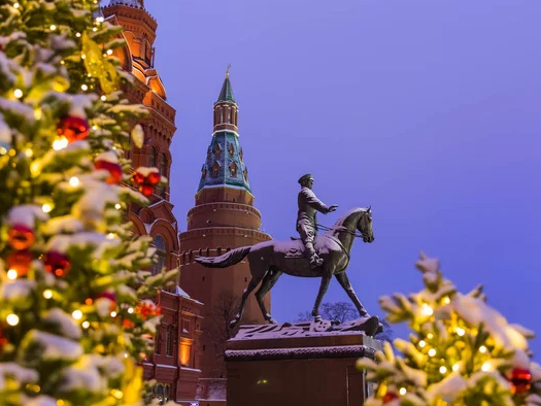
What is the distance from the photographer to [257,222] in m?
62.4

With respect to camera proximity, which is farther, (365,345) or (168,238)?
(168,238)

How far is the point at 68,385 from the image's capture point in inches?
128

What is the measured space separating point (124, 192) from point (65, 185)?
121cm

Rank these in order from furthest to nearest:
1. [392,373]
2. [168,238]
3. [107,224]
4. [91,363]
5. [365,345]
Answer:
[168,238]
[365,345]
[392,373]
[107,224]
[91,363]

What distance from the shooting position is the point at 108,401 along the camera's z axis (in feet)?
13.0

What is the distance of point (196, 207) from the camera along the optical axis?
62.6 metres

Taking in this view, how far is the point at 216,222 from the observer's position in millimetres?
60005

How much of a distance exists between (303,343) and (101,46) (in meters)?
7.56

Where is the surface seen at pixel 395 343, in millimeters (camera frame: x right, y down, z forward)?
(1163, 1313, 5374)

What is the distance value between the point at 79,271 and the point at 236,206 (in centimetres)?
5686

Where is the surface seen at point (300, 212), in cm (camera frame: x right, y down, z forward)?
(65, 22, 1259)

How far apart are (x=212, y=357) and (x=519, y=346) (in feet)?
162

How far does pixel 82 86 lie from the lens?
18.8ft

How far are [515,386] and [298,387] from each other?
7.10 meters

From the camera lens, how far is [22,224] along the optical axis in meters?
3.51

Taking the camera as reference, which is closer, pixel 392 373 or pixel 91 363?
pixel 91 363

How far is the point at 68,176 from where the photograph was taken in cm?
400

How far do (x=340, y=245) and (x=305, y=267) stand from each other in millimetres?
876

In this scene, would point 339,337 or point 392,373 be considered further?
point 339,337

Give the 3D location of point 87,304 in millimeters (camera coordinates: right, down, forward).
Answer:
(-1284, 711, 3978)

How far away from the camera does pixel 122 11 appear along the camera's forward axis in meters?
40.5

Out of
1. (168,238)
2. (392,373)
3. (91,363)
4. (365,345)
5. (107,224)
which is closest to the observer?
(91,363)
